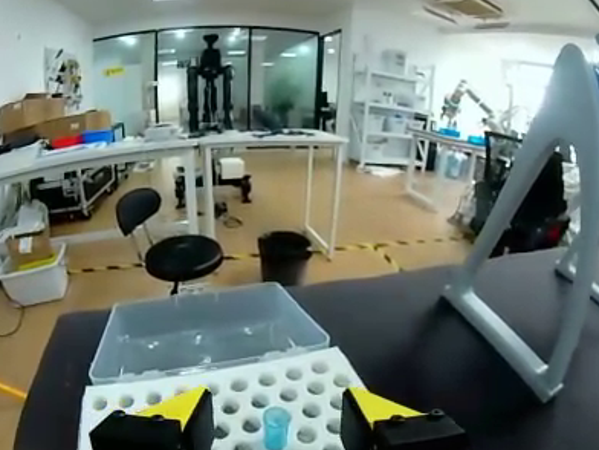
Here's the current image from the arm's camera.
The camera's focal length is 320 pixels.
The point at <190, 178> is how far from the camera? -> Approx. 1.549 meters
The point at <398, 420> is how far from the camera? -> Approx. 0.072 meters
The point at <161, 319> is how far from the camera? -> Approx. 0.221 meters
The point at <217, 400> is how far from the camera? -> Approx. 0.121 meters
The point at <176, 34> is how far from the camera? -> Approx. 4.576 meters
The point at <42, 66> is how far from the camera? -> Approx. 2.468 meters
